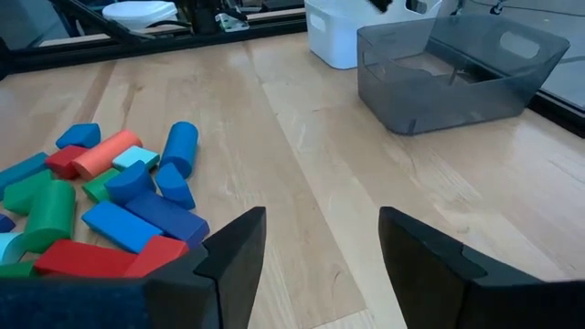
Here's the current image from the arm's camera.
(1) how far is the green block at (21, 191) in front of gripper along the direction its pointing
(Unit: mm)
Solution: 147mm or so.
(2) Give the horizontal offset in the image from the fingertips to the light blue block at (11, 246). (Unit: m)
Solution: Close to 0.230m left.
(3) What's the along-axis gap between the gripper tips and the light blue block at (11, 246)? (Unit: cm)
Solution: Around 9.5cm to go.
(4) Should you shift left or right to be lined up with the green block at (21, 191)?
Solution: From what I can see, left.
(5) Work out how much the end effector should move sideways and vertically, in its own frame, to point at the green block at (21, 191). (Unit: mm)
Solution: Move the gripper 260mm left and 61mm down.
